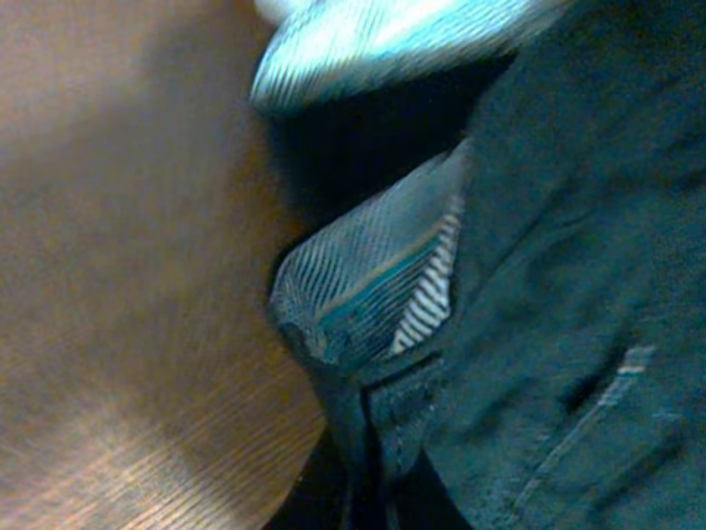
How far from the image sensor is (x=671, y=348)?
0.20 m

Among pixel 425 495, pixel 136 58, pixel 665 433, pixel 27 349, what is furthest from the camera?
pixel 665 433

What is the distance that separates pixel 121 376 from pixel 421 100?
0.13 m

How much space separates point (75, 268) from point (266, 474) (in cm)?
8.0

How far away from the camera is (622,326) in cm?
19.2

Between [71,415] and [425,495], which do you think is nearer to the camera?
[425,495]

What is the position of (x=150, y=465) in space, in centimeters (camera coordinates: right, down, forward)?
(-5.5, 5.5, 13.1)

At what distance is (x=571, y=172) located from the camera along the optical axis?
0.20m

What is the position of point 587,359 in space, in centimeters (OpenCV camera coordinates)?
(9.2, 3.7, 18.3)

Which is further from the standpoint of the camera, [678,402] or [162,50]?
[678,402]

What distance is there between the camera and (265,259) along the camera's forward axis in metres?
0.15

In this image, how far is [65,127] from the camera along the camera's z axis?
0.449ft

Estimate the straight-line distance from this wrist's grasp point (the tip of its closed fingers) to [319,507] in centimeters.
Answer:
3.7

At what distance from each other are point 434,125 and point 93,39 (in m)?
0.11

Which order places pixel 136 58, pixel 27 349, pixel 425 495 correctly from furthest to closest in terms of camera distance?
pixel 136 58 > pixel 27 349 > pixel 425 495

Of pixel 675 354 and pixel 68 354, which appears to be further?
pixel 675 354

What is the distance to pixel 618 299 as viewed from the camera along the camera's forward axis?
7.65 inches

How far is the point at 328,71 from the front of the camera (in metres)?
0.15

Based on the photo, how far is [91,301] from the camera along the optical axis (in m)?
0.13

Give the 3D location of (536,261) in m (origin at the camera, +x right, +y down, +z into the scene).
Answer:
(0.071, -0.001, 0.183)

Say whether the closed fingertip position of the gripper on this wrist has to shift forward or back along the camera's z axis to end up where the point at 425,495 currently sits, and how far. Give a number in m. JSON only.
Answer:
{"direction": "back", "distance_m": 0.033}

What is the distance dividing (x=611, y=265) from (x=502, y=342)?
0.07 metres

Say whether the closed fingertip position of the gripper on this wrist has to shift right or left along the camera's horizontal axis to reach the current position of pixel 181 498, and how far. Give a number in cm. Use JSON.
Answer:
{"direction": "left", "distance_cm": 5.0}

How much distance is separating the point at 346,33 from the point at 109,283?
103 millimetres

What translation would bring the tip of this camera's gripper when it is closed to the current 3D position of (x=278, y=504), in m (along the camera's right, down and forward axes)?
(-0.025, 0.037, 0.048)

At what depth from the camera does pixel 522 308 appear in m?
0.18

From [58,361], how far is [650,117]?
9.95 inches
